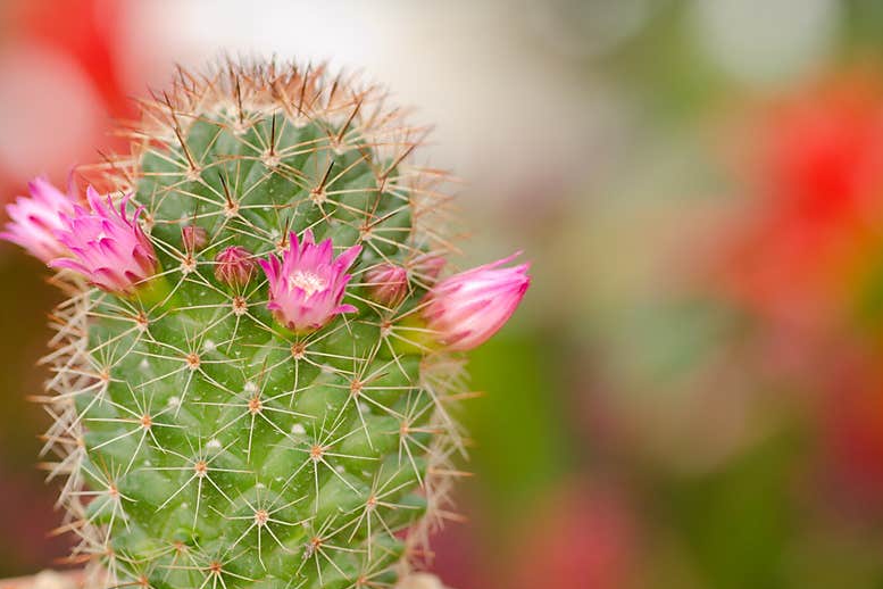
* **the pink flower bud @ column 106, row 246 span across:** 11 millimeters
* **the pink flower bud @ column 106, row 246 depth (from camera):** 223 millimeters
